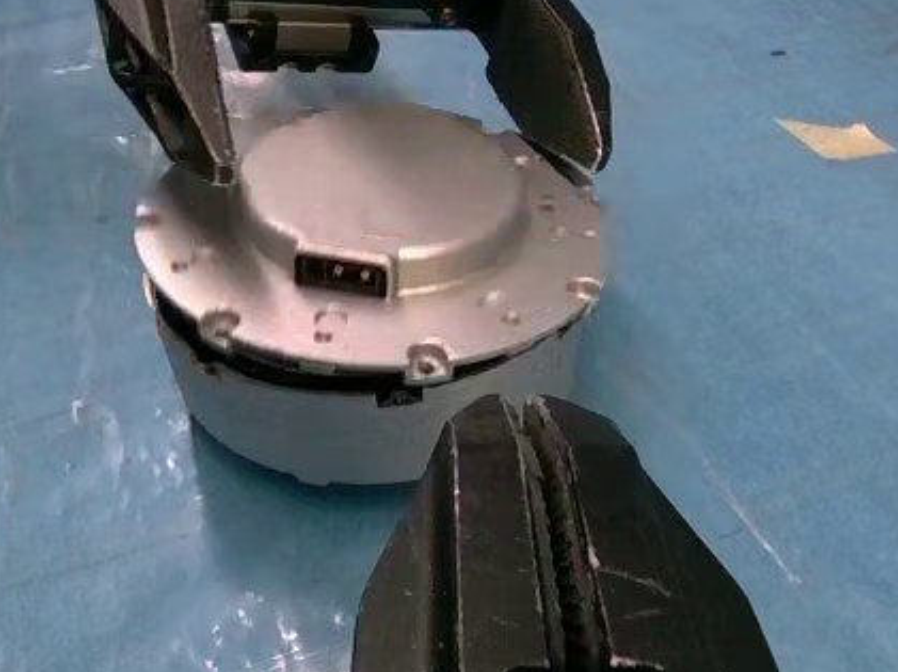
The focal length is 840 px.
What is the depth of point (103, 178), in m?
0.264
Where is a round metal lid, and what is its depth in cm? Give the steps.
Pixel: (468, 250)
Edge pixels: (137, 243), (606, 243)
Size in pixels = 606 - 137 = 469 px
Actual size ~ 8.8 cm
Depth = focal length * actual size / size in pixels = 840 * 8.8 / 469 = 15.8 cm
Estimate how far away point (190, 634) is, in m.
0.150
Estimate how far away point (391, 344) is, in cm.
14.1
